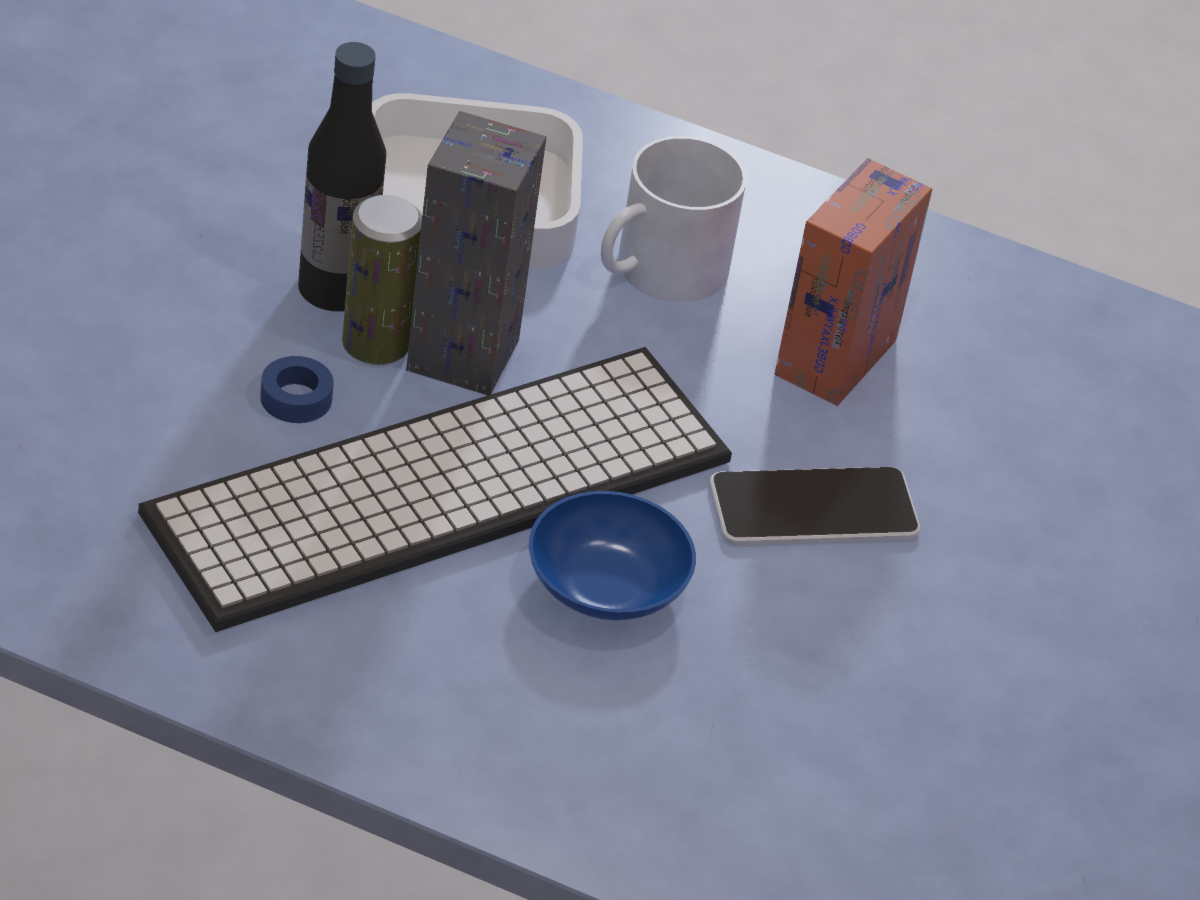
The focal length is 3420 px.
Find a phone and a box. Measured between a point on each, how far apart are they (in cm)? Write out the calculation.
Phone: pixel (813, 506), depth ≈ 258.0 cm
Box: pixel (852, 281), depth ≈ 259.3 cm
Gap across the image ≈ 17.3 cm
Depth gap = 259.3 - 258.0 = 1.3 cm
Straight-line distance = √(gap across the image² + depth gap²) = √(17.3² + 1.3²) = 17.3 cm
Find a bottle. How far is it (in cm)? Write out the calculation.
Position in the image: (340, 177)
Edges: (306, 173), (383, 179)
Apparent size = √((383 - 306)² + (179 - 173)²) = 77 px
True size ≈ 5.9 cm
Distance from the camera = focal length · true size / apparent size = 3420 · 5.9 / 77 = 262.1 cm
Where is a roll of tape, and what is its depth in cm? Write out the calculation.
Position in the image: (294, 403)
Edges: (261, 389), (332, 389)
Apparent size = 332 - 261 = 71 px
True size ≈ 5.4 cm
Distance from the camera = focal length · true size / apparent size = 3420 · 5.4 / 71 = 260.1 cm
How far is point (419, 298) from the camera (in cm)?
259.4
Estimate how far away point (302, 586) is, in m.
2.45
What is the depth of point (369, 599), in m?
2.47
